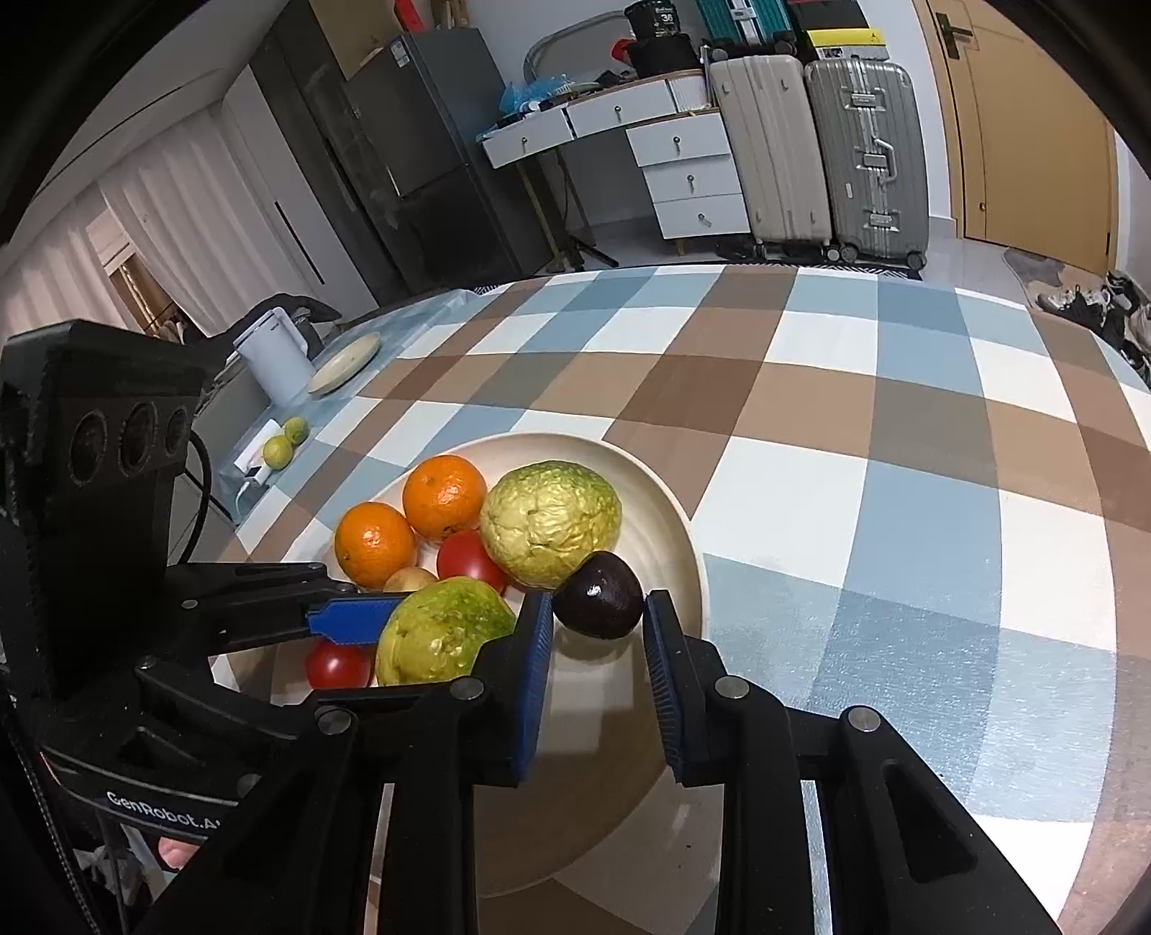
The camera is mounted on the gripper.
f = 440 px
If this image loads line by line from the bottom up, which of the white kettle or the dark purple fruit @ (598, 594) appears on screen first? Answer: The dark purple fruit.
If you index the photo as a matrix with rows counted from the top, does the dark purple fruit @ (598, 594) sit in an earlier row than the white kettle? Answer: No.
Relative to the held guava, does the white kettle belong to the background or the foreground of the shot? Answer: The background.
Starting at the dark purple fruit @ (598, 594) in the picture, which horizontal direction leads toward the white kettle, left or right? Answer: Left.
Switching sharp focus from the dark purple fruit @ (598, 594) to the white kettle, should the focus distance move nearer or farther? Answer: Farther.
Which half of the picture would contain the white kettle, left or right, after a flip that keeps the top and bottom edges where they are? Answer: Right.
